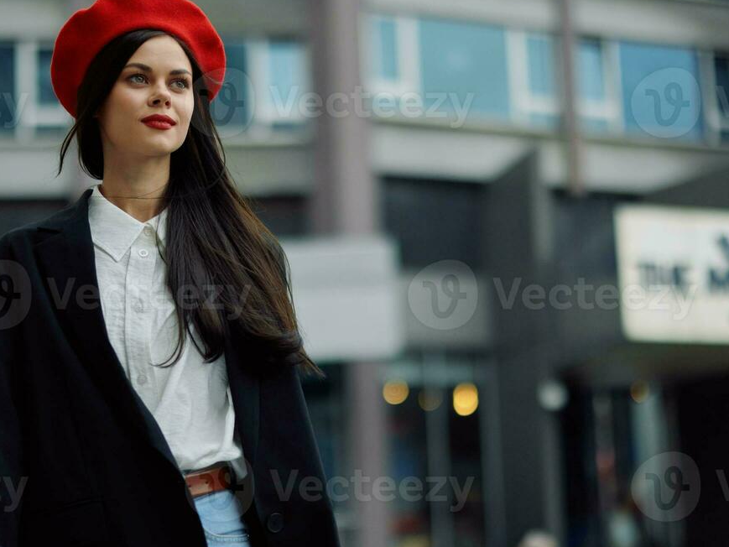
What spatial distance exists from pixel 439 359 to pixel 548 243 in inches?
84.6

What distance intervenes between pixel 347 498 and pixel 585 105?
279 inches

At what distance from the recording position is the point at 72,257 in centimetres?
208

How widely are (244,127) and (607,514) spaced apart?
25.2 ft

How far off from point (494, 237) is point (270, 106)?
147 inches

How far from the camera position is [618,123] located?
20.2m

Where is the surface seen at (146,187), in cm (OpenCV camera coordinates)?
(-36, -14, 221)

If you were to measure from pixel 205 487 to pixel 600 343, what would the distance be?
1483cm

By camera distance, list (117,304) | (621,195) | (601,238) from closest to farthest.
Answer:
1. (117,304)
2. (601,238)
3. (621,195)

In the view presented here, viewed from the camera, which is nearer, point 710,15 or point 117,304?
point 117,304

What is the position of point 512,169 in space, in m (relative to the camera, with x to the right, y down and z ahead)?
(2.03, -1.42, 18.67)

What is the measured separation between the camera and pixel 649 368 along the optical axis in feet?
60.3

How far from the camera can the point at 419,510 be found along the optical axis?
59.1ft

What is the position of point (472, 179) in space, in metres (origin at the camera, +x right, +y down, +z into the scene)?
(1.51, -1.31, 19.02)

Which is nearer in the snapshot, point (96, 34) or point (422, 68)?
point (96, 34)

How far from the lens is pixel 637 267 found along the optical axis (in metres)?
15.5

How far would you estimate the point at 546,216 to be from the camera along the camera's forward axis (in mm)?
18313

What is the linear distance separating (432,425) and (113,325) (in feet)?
53.9

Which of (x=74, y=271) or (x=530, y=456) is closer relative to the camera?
(x=74, y=271)

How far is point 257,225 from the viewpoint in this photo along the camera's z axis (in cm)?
230

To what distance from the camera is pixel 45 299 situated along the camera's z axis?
6.61ft

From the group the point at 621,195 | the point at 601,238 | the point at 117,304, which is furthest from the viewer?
the point at 621,195

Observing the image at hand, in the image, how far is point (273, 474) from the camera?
2.05 metres
